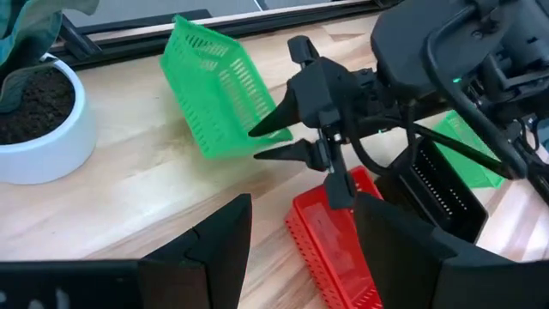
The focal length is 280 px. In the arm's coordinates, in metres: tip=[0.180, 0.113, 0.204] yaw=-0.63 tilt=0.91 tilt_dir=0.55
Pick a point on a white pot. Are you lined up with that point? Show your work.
White pot: pixel (39, 160)
Spot straight below the gripper: (196, 262)
Offset right in the picture: about -0.142 m
Offset up in the picture: about 0.065 m
Picture right, in the arm's axes = (cos(yaw), sin(yaw)) = (cos(-0.63), sin(-0.63)) = (0.808, -0.589)
Picture up, in the arm's axes = (-sin(yaw), cos(yaw)) = (0.589, 0.808)
Move = offset right * picture right + offset up * picture up = -0.142 * (0.808, -0.589) + 0.065 * (0.589, 0.808) = (-0.076, 0.136) m
New position = tip + move = (0.180, 0.113) + (-0.076, 0.136) = (0.104, 0.249) m
Length of the move = sqrt((-0.076)^2 + 0.136^2) = 0.156 m
Lined up (within 0.02 m)? 0.156 >= 0.02, so no
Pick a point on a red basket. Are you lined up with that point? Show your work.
Red basket: pixel (321, 227)
Spot straight below the gripper: (196, 262)
Offset right in the picture: about 0.151 m
Offset up in the picture: about 0.049 m
Picture right, in the arm's axes = (cos(yaw), sin(yaw)) = (cos(-0.63), sin(-0.63)) = (0.808, -0.589)
Picture up, in the arm's axes = (-sin(yaw), cos(yaw)) = (0.589, 0.808)
Move = offset right * picture right + offset up * picture up = 0.151 * (0.808, -0.589) + 0.049 * (0.589, 0.808) = (0.151, -0.049) m
New position = tip + move = (0.180, 0.113) + (0.151, -0.049) = (0.331, 0.064) m
Length of the move = sqrt(0.151^2 + (-0.049)^2) = 0.159 m
Lined up (within 0.02 m)? 0.159 >= 0.02, so no
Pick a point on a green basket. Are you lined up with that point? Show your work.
Green basket: pixel (224, 98)
Spot straight below the gripper: (196, 262)
Offset right in the picture: about 0.007 m
Offset up in the picture: about 0.202 m
Picture right, in the arm's axes = (cos(yaw), sin(yaw)) = (cos(-0.63), sin(-0.63)) = (0.808, -0.589)
Picture up, in the arm's axes = (-sin(yaw), cos(yaw)) = (0.589, 0.808)
Move = offset right * picture right + offset up * picture up = 0.007 * (0.808, -0.589) + 0.202 * (0.589, 0.808) = (0.125, 0.159) m
New position = tip + move = (0.180, 0.113) + (0.125, 0.159) = (0.305, 0.272) m
Length of the move = sqrt(0.125^2 + 0.159^2) = 0.202 m
Lined up (within 0.02 m)? 0.202 >= 0.02, so no
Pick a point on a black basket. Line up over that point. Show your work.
Black basket: pixel (425, 188)
Spot straight below the gripper: (196, 262)
Offset right in the picture: about 0.356 m
Offset up in the picture: about 0.130 m
Picture right, in the arm's axes = (cos(yaw), sin(yaw)) = (cos(-0.63), sin(-0.63)) = (0.808, -0.589)
Picture up, in the arm's axes = (-sin(yaw), cos(yaw)) = (0.589, 0.808)
Move = offset right * picture right + offset up * picture up = 0.356 * (0.808, -0.589) + 0.130 * (0.589, 0.808) = (0.364, -0.105) m
New position = tip + move = (0.180, 0.113) + (0.364, -0.105) = (0.544, 0.008) m
Length of the move = sqrt(0.364^2 + (-0.105)^2) = 0.379 m
Lined up already (within 0.02 m)? 0.379 >= 0.02, so no
